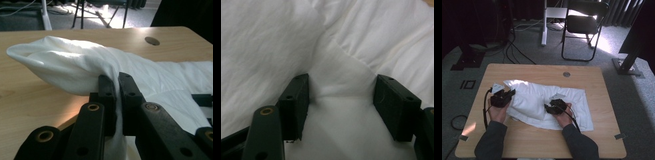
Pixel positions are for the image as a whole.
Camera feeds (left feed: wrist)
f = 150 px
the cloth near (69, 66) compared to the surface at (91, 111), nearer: The surface at (91, 111)
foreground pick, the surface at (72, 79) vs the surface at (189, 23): The surface at (72, 79)
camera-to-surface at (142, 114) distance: 0.070 m
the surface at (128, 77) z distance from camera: 0.101 m
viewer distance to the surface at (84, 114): 0.067 m
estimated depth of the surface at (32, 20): 1.579 m
